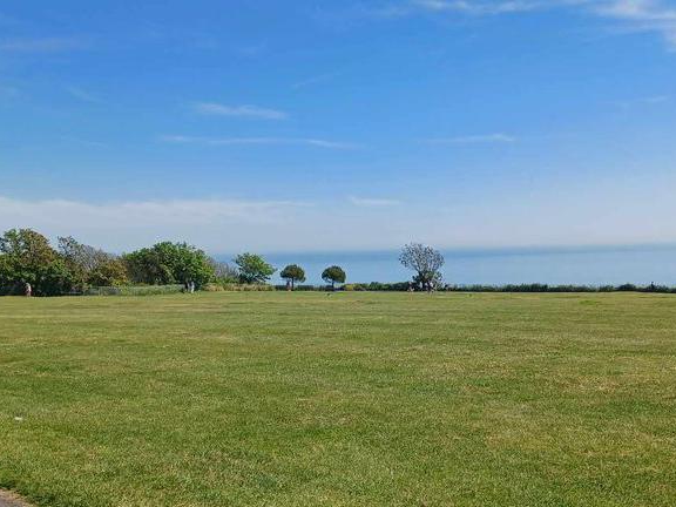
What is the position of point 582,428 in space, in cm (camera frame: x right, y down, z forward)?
(323, 232, 938)

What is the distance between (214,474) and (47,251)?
73.1 metres

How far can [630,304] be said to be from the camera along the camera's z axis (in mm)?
39435

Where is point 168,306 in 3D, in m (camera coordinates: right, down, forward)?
(-10.30, 3.25, 43.68)

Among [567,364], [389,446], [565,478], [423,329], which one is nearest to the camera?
[565,478]

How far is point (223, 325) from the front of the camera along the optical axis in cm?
2681

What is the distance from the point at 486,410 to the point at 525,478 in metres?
3.29

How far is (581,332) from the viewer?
22.2 m

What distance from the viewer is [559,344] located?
61.8ft

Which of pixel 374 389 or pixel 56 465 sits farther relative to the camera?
pixel 374 389

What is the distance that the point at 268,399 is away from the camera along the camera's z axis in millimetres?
11649

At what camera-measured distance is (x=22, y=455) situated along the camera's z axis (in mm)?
8363

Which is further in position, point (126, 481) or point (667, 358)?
point (667, 358)

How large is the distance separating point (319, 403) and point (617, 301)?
3739 centimetres

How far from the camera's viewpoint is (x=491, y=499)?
6.72 m

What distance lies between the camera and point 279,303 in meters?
46.6

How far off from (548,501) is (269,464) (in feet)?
10.0

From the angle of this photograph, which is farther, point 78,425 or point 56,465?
point 78,425

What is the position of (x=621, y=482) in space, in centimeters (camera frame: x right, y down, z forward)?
(286, 231, 715)

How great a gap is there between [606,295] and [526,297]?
8.90m

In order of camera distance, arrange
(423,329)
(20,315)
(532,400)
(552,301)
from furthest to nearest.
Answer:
1. (552,301)
2. (20,315)
3. (423,329)
4. (532,400)

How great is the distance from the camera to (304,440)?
8.99 m

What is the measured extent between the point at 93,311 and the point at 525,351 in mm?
27739
